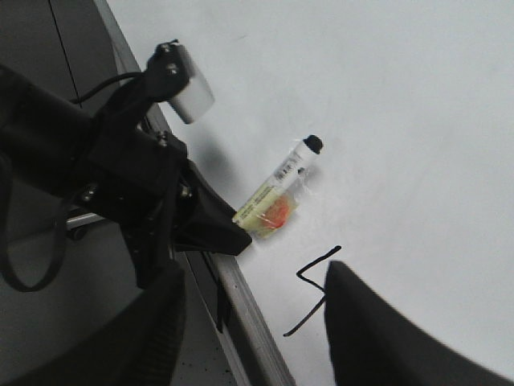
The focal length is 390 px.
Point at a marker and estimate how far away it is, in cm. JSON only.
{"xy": [303, 154], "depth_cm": 32.2}
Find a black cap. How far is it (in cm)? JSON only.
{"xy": [313, 142], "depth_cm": 32.0}
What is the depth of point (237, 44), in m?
0.418
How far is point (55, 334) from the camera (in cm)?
111.1
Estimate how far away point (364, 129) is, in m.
0.309
